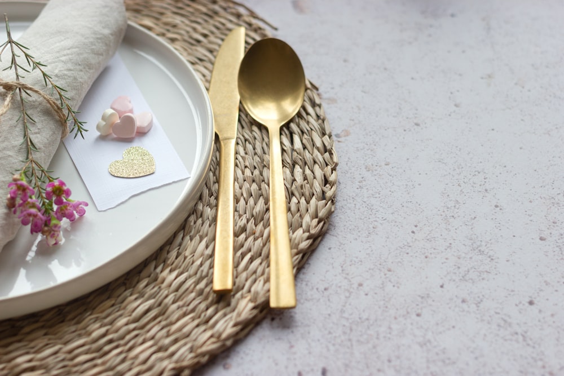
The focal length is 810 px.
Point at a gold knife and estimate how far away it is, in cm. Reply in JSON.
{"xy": [226, 137], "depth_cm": 56.8}
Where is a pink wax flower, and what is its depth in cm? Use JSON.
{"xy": [32, 216], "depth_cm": 48.0}
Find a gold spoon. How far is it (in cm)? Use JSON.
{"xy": [273, 110], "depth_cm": 58.8}
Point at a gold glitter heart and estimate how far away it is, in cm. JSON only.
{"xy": [133, 163], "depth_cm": 54.0}
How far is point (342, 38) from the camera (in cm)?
68.5
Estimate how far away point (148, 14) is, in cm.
67.9
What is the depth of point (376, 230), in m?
0.543
